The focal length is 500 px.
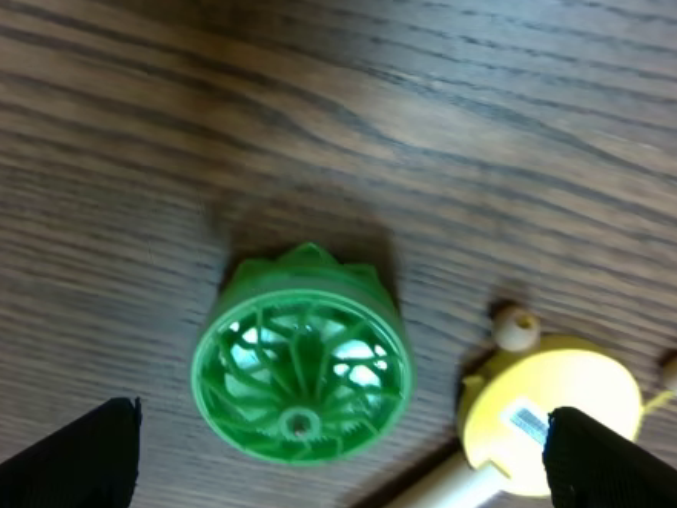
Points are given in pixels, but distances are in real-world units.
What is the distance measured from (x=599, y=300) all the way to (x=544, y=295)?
15 mm

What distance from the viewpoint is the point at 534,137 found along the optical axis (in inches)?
4.49

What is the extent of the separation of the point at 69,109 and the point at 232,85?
0.038 metres

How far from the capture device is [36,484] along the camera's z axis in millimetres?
66

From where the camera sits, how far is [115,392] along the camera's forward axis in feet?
0.474

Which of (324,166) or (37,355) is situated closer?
(324,166)

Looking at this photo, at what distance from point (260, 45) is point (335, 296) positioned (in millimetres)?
56

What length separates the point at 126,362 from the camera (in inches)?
5.53

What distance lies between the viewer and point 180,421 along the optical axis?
14.9 centimetres

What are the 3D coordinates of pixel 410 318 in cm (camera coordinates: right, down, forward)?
(1.9, 1.7, 13.4)

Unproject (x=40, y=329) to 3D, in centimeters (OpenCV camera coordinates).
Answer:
(-8.1, 2.0, 13.6)

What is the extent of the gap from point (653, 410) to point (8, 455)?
197 mm

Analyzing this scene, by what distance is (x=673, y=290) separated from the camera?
13.0 cm

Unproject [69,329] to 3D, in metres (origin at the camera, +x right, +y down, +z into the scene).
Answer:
(-0.073, 0.020, 0.136)

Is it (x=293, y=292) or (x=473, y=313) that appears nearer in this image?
(x=293, y=292)

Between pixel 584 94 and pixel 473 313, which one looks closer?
pixel 584 94

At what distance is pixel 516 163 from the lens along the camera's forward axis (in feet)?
0.382

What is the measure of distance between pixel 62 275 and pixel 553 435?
0.396 ft

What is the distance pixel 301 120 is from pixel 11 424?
126mm

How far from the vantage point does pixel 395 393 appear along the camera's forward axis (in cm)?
11.4

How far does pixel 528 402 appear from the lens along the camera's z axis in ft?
0.438
